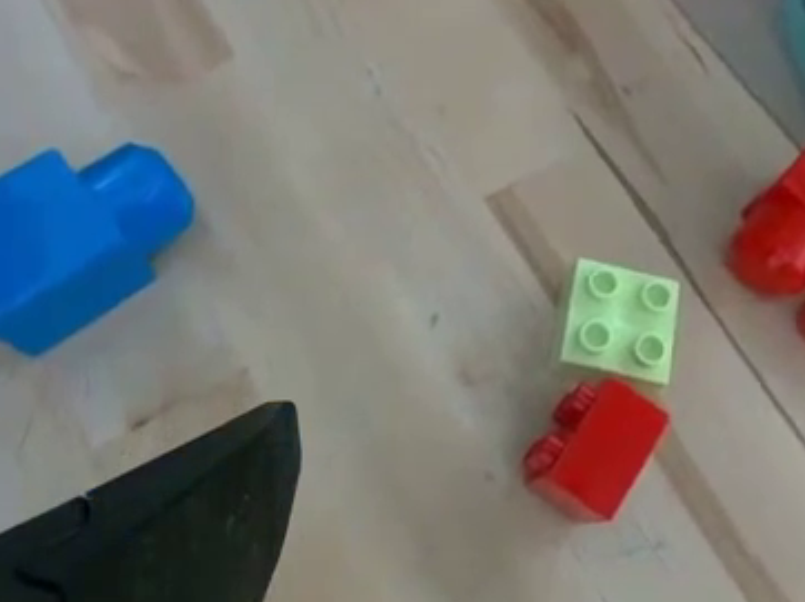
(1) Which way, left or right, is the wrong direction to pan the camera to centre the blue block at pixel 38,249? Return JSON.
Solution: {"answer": "right"}
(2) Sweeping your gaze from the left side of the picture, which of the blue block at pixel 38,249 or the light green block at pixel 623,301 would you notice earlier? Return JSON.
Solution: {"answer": "the blue block"}
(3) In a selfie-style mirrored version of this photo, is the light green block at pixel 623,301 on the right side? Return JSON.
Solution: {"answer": "no"}
